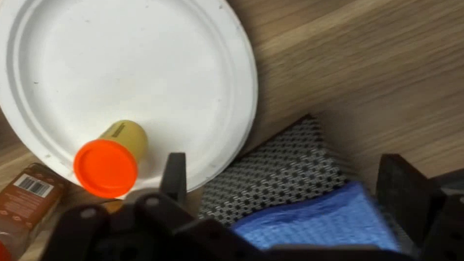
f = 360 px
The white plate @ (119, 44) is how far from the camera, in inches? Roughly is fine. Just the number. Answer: 11
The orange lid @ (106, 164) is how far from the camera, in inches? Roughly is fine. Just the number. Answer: 11
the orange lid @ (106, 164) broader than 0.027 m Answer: yes
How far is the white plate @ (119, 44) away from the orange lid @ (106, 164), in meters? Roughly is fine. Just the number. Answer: 0.10
